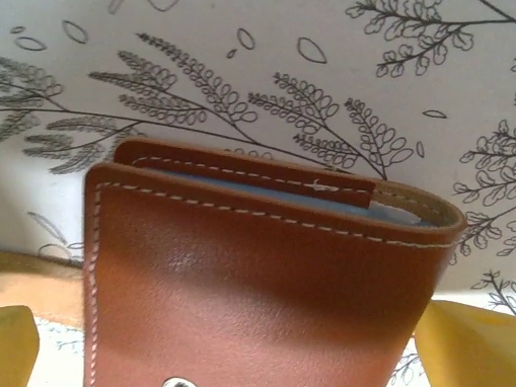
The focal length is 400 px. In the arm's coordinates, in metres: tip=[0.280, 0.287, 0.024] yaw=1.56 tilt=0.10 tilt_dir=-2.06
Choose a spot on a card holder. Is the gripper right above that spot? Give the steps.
Card holder: pixel (255, 287)
Going straight down, the gripper lands at: (226, 321)
Error right in the picture: about 0.007 m
Error up in the picture: about 0.016 m
Picture right, in the arm's axes = (cos(yaw), sin(yaw)) = (cos(1.56), sin(1.56)) = (0.011, 1.000)
Picture up, in the arm's axes = (-sin(yaw), cos(yaw)) = (-1.000, 0.011)
Move = error right * picture right + error up * picture up = 0.007 * (0.011, 1.000) + 0.016 * (-1.000, 0.011) = (-0.016, 0.007) m
New position = tip + move = (0.280, 0.287) + (-0.016, 0.007) = (0.264, 0.294) m
Distance to move = sqrt((-0.016)^2 + 0.007^2) = 0.017 m
Lined up (within 0.02 m)? 0.017 < 0.02, so yes
